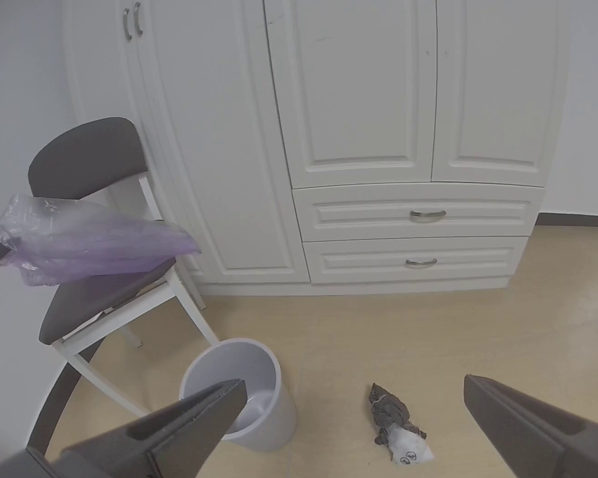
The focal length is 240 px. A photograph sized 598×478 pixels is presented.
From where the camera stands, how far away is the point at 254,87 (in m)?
0.566

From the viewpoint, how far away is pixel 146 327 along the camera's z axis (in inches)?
37.67

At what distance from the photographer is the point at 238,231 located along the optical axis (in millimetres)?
818

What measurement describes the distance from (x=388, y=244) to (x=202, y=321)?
0.589 m

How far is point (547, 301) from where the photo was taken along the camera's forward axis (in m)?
0.588

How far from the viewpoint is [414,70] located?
45.8cm

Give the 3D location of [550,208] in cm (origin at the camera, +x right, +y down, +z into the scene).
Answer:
(148.2, -23.4, 92.8)

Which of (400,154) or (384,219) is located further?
(384,219)

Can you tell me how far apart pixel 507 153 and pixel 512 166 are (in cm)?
4.5

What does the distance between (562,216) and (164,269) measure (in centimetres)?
196.8

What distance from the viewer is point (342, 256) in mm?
786

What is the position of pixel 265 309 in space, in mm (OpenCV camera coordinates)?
(-137, 273, 921)

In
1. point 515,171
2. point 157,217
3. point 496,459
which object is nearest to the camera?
point 496,459

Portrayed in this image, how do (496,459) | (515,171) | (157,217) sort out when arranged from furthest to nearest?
1. (157,217)
2. (515,171)
3. (496,459)

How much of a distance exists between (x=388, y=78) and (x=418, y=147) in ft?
0.624

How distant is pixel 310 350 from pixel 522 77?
3.293ft

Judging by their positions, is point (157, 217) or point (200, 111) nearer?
point (200, 111)

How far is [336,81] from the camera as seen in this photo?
0.519 m

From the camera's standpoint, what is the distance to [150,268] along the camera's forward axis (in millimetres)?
485

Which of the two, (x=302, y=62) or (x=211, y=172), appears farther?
(x=211, y=172)

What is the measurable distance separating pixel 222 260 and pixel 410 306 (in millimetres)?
725

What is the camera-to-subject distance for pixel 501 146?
47.8cm

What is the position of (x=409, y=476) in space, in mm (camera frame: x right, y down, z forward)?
(221, 535, 335)
